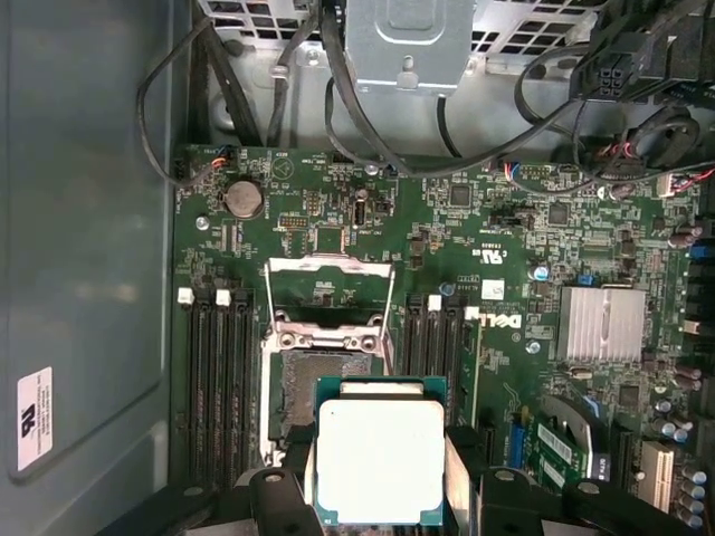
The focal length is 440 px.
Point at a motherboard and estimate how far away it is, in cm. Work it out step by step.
Position in the image: (321, 265)
Edges: (173, 312), (693, 350)
Span in pixels = sqrt((693 - 173)**2 + (350 - 312)**2) = 521 px
Physical span ~ 31.0 cm
Depth = focal length * physical span / span in pixels = 440 * 31.0 / 521 = 26.2 cm
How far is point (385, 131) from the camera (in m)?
0.266
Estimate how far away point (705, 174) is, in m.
0.256
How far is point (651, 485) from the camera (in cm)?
25.8
